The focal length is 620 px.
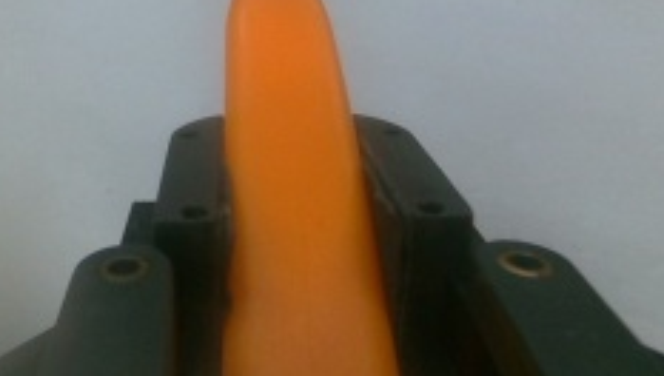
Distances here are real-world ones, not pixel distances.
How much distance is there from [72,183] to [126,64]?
6.9 centimetres

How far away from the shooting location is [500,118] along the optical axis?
0.240 meters

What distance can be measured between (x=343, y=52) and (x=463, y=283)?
19.6 centimetres

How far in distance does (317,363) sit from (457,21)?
232mm

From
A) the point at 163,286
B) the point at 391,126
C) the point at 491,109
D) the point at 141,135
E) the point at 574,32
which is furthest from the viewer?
the point at 574,32

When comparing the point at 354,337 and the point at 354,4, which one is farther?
the point at 354,4

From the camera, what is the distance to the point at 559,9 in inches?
11.39

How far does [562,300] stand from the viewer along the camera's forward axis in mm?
69

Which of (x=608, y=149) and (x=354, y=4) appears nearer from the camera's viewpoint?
(x=608, y=149)

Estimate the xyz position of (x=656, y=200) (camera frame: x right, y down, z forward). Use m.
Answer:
(0.102, 0.003, 0.217)

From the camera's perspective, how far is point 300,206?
0.089 metres

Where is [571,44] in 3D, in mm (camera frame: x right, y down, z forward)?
(98, -61, 272)

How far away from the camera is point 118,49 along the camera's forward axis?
0.838 ft

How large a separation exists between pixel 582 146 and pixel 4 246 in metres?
0.198

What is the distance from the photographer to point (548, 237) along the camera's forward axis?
0.204 metres

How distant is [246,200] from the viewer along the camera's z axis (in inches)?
3.53

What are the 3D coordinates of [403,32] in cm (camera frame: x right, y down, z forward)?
(3.0, -6.8, 27.3)

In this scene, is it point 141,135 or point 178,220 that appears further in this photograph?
point 141,135

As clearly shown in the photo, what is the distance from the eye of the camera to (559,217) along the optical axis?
21.0 cm

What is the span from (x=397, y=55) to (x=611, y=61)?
0.276ft

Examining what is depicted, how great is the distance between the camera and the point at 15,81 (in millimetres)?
239

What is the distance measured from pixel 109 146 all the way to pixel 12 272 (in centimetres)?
5.8

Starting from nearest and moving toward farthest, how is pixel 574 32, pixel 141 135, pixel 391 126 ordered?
pixel 391 126 < pixel 141 135 < pixel 574 32
